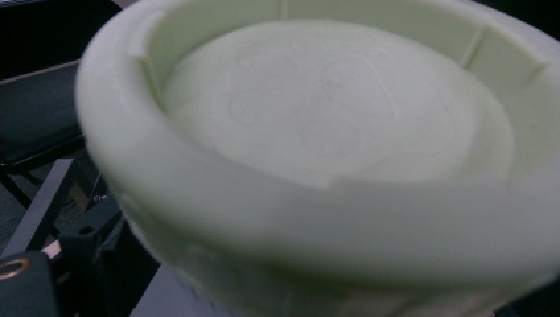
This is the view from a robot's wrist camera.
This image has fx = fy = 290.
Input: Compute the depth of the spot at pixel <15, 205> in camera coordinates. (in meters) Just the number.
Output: 1.098
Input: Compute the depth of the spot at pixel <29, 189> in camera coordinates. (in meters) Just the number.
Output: 1.159
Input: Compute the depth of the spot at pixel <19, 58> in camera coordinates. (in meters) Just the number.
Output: 0.639
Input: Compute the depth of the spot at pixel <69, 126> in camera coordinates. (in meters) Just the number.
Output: 0.814
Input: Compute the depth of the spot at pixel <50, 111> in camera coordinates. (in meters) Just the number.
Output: 0.846
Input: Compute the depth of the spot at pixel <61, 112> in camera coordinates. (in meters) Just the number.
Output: 0.848
